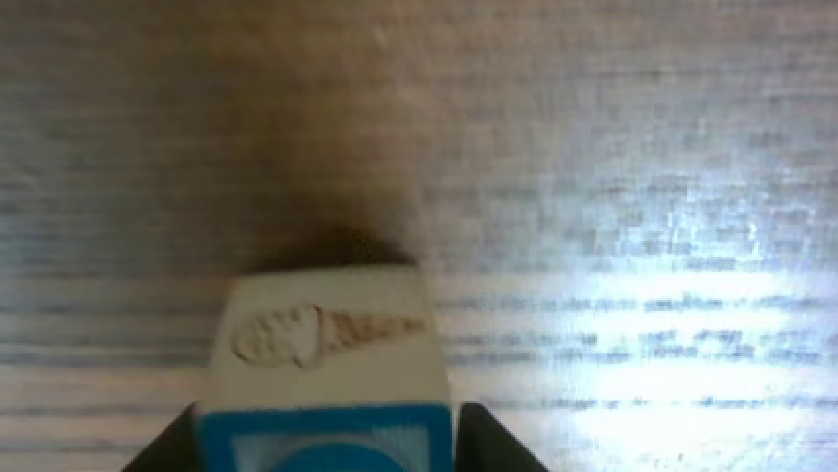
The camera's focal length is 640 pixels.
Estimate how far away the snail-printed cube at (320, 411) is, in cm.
7.4
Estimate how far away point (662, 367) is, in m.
0.105
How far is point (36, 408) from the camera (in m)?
0.111
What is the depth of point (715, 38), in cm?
8.3
